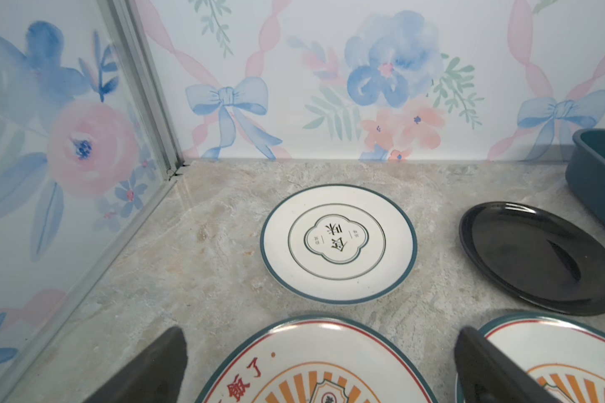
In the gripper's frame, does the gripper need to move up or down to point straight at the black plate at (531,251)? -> For pointing at the black plate at (531,251), the required vertical shift in the gripper's frame is down.
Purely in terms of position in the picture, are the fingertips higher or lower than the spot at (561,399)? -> In the picture, the fingertips appear higher than the spot at (561,399).
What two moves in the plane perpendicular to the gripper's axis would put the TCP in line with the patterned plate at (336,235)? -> You'd move 1.5 centimeters to the right and 12.4 centimeters down.
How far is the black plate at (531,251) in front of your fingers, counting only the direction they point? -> 18.7 centimeters or so.
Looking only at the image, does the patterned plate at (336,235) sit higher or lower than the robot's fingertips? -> The patterned plate at (336,235) is higher in the image.
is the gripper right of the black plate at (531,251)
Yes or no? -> No
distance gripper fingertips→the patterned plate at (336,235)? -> Around 24.6 centimeters, I'd say.
